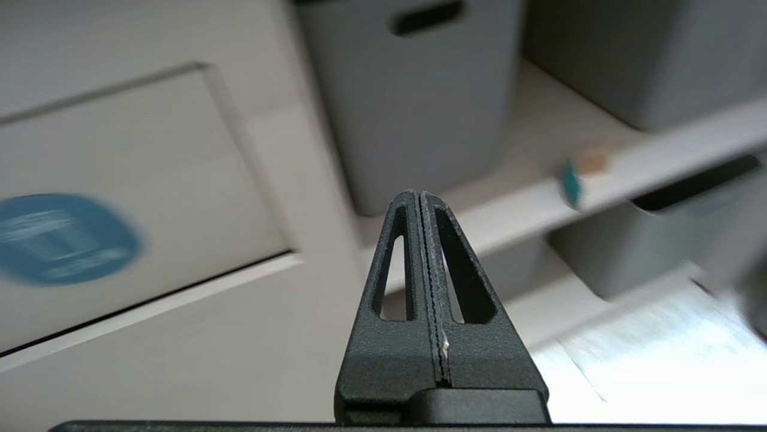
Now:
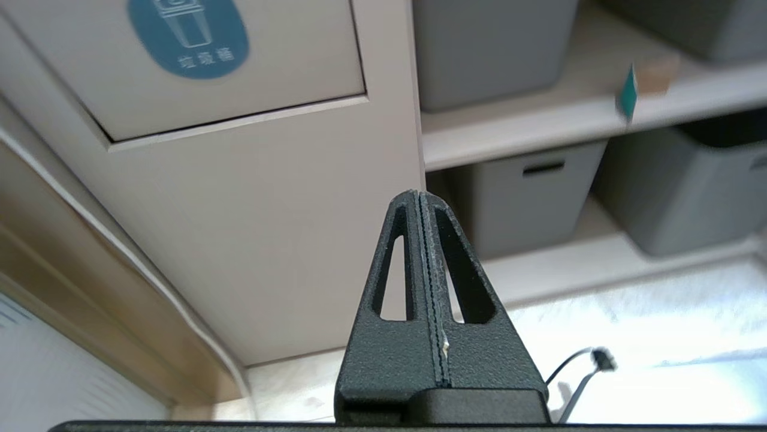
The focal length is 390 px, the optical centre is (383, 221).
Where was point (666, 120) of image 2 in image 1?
[611, 200]
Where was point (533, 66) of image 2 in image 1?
[472, 157]
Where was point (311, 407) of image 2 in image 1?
out of view
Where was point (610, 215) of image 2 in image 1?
[561, 255]
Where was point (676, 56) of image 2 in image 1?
[607, 119]
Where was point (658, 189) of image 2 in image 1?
[606, 240]
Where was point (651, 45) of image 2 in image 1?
[581, 105]
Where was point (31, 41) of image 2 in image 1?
out of view
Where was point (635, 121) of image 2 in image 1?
[582, 206]
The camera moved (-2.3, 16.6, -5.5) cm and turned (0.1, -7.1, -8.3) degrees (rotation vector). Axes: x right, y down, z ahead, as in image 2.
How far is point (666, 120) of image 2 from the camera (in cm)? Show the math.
In image 1: (611, 200)
Lens distortion: small
Corrected for the turn = (611, 200) rotated by (-0.1, 7.1, 8.3) degrees = (682, 239)
Disparity in y = 239 - 120 = 119 px
Pixels from centre = 239 - 221 = 18 px
Depth = (focal length · move down - pixels from centre · move ahead) / disparity = (390 · 16.6 - 18 · (-5.5)) / 119 = (6474 - (-99)) / 119 = 6573 / 119 = 55.2 cm
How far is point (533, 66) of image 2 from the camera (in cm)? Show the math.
In image 1: (472, 157)
Lens distortion: small
Corrected for the turn = (472, 157) rotated by (-0.1, 7.1, 8.3) degrees = (533, 173)
Disparity in y = 173 - 66 = 107 px
Pixels from centre = 173 - 221 = -48 px
Depth = (focal length · move down - pixels from centre · move ahead) / disparity = (390 · 16.6 - (-48) · (-5.5)) / 107 = (6474 - 264) / 107 = 6210 / 107 = 58.0 cm
